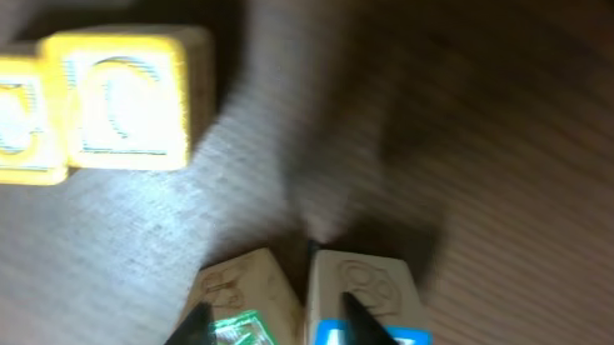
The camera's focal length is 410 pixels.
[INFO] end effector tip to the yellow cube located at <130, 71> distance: 7 centimeters.
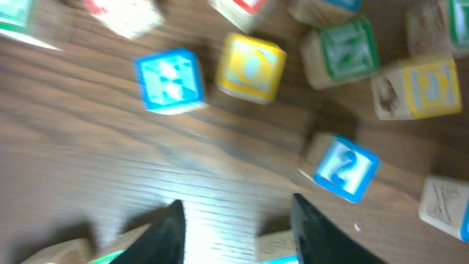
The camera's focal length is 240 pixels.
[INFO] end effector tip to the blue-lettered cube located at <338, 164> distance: 7 centimeters.
